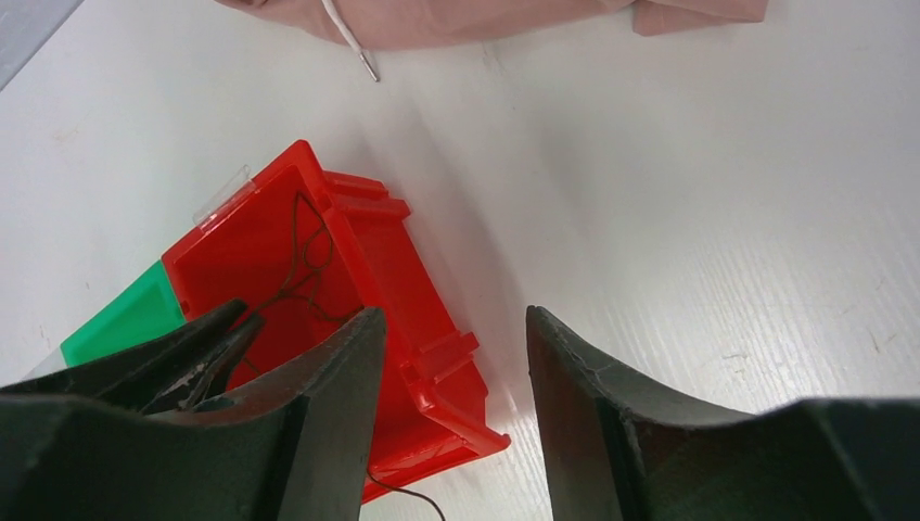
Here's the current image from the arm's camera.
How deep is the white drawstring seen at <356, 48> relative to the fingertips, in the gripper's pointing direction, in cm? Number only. 20.1
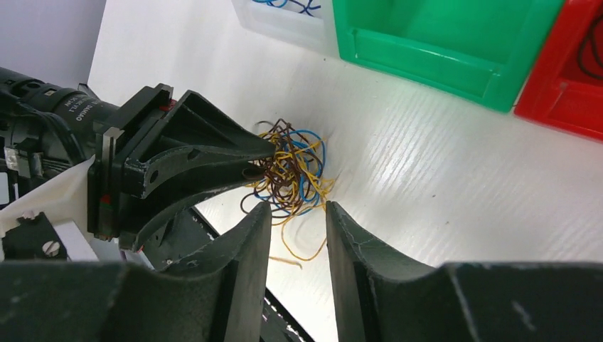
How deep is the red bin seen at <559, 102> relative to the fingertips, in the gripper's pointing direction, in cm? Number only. 3.9
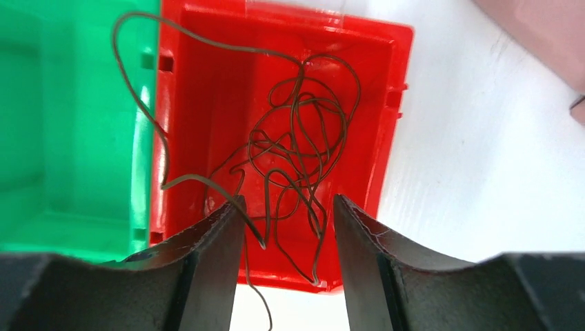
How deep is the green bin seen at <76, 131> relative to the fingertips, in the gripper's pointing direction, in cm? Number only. 7.8
